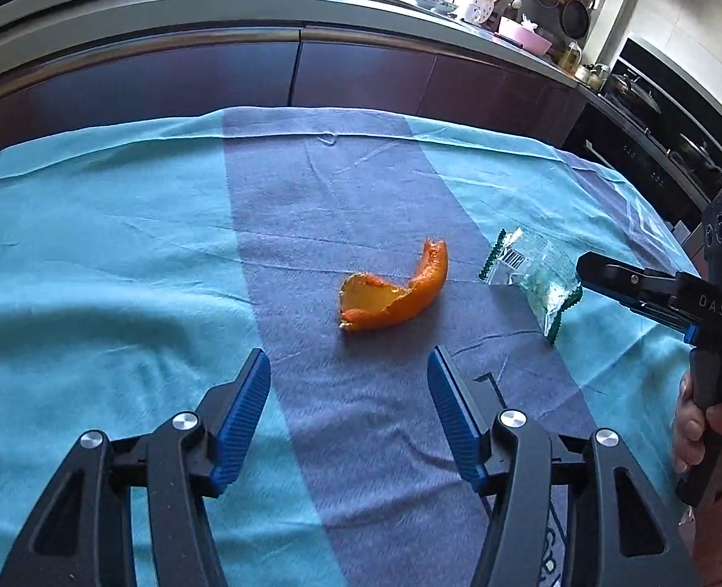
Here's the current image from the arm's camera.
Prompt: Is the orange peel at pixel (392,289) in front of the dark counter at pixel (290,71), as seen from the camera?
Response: Yes

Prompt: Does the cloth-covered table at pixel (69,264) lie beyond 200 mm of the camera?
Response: No

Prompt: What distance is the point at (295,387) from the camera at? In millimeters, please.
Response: 139 mm

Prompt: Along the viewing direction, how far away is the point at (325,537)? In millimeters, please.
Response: 104 mm

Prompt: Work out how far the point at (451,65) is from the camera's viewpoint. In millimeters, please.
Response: 644 mm

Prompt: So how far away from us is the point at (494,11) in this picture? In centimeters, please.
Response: 107.5 cm

